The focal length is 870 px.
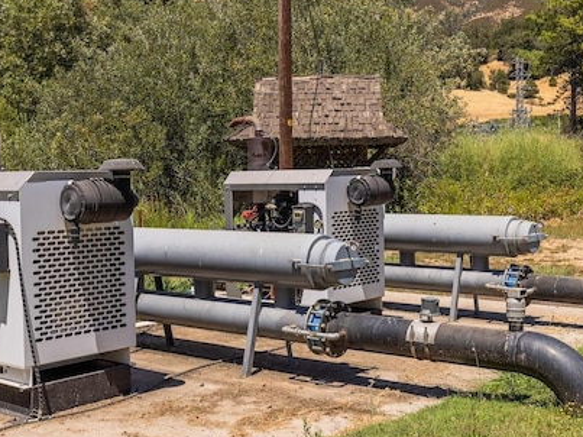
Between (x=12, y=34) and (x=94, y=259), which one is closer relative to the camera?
(x=94, y=259)

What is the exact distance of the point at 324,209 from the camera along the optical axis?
8.16m

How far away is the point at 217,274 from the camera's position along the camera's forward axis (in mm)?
7764

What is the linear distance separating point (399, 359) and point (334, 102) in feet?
33.1

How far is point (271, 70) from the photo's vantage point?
2064cm

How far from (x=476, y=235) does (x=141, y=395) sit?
4461 millimetres

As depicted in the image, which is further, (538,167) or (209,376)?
(538,167)

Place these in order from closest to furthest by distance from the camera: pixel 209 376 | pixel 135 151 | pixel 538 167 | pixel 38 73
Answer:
1. pixel 209 376
2. pixel 135 151
3. pixel 538 167
4. pixel 38 73

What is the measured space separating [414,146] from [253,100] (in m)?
5.40

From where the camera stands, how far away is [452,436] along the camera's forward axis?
538cm

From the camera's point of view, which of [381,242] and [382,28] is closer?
[381,242]

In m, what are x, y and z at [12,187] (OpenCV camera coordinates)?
(-1.99, -0.22, 6.09)

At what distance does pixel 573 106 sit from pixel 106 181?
36.7m

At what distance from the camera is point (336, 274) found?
6.99 metres

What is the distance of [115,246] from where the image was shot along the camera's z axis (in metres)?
6.64

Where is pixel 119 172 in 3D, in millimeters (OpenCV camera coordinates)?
(-1316, -349, 6579)

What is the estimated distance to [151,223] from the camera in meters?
15.3

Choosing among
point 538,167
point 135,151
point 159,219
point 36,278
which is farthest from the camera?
point 538,167

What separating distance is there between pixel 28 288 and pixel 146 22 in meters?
16.0

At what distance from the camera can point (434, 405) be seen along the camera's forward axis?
21.2 feet

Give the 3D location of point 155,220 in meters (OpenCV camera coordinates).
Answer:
(-2.43, 0.04, 15.42)

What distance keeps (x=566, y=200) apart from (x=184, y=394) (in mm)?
17009

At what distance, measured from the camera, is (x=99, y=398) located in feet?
21.9
